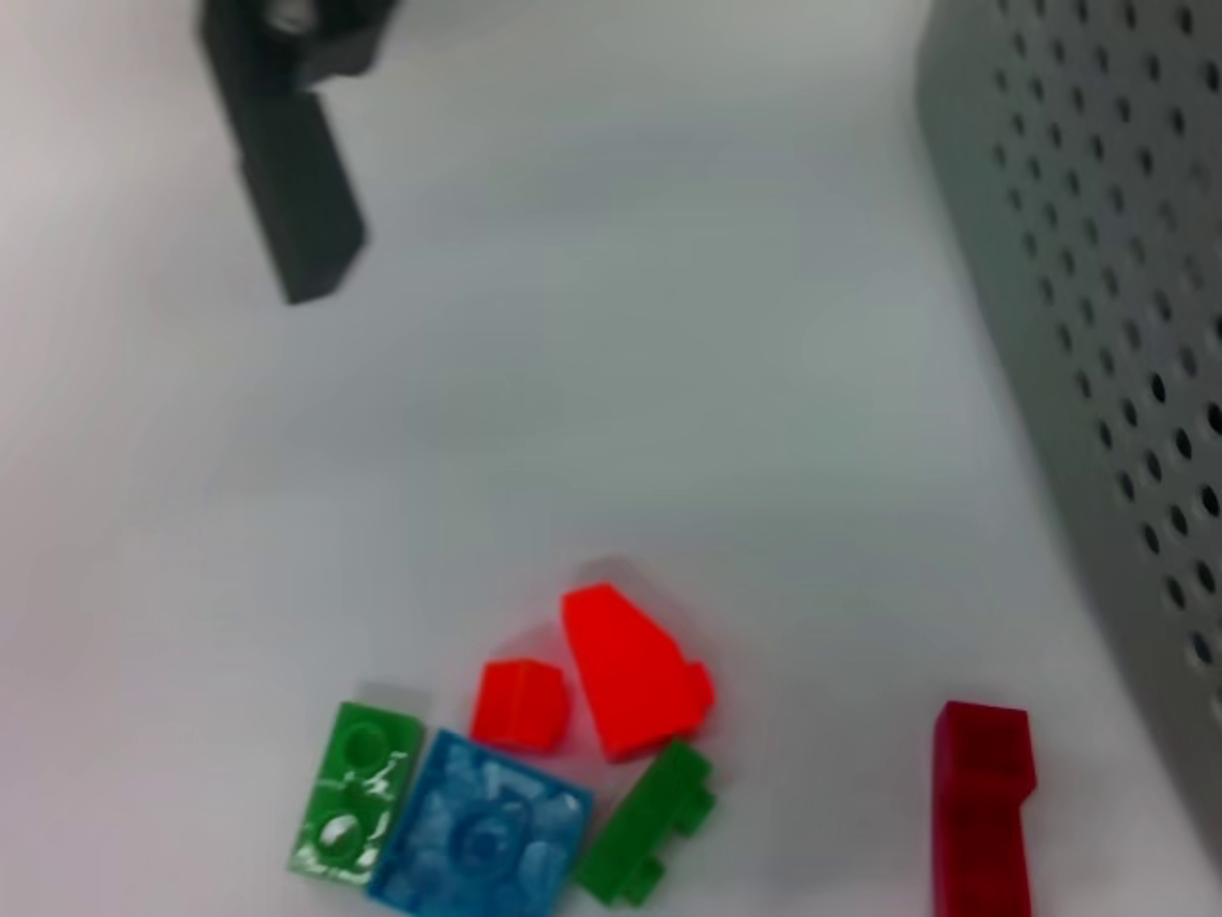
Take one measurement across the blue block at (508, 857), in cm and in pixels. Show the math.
Real size ≈ 3.2 cm
Endpoints: (405, 812), (564, 882)
Size in pixels = √((564 − 405)² + (882 − 812)²) = 174 px
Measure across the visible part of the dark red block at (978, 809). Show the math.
Real size ≈ 1.6 cm
Endpoints: (932, 809), (1020, 809)
Size in pixels = 1020 − 932 = 88 px
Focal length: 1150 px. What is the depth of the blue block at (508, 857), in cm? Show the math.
Depth = focal length × real size ÷ size in pixels = 1150 × 3.2 ÷ 174 = 21.1 cm
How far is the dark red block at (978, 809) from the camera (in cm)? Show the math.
Depth = focal length × real size ÷ size in pixels = 1150 × 1.6 ÷ 88 = 20.9 cm
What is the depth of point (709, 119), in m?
0.278
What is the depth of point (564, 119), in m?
0.277
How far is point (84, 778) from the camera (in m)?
0.224
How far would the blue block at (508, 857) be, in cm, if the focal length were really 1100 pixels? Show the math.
Depth = focal length × real size ÷ size in pixels = 1100 × 3.2 ÷ 174 = 20.2 cm
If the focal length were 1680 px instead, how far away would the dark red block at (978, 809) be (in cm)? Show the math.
Depth = focal length × real size ÷ size in pixels = 1680 × 1.6 ÷ 88 = 30.5 cm
